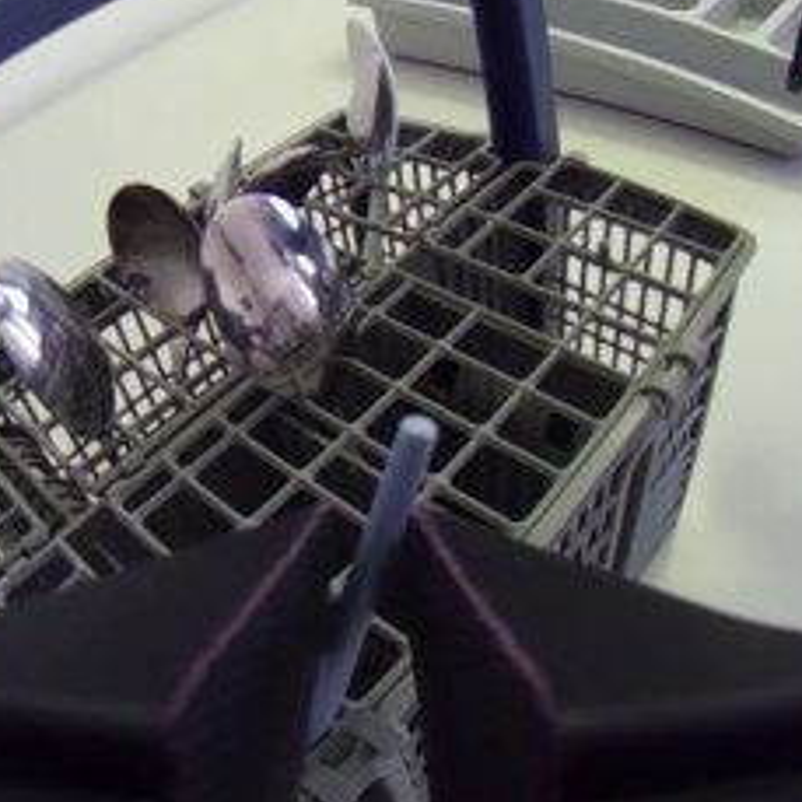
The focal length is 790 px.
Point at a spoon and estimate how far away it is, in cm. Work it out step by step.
Pixel: (278, 295)
Opposite edges: (224, 208), (321, 362)
Span in pixels = √((321 - 224)² + (362 - 208)²) = 182 px
True span ≈ 3.6 cm
Distance from the camera = focal length · true span / span in pixels = 790 · 3.6 / 182 = 15.6 cm
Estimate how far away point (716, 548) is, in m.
0.248
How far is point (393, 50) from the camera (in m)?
0.581
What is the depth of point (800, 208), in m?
0.383
